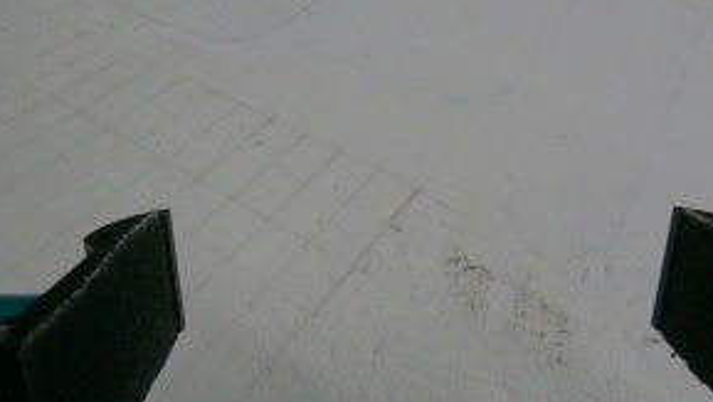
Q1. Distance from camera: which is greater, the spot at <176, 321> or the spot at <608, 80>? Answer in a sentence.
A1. The spot at <608, 80> lies farther out.

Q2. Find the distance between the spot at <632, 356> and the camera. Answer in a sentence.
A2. The spot at <632, 356> sits about 169 mm away.

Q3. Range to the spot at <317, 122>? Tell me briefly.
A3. Depth: 249 mm.

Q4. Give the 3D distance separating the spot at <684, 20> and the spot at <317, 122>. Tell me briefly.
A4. Estimated: 239 mm.

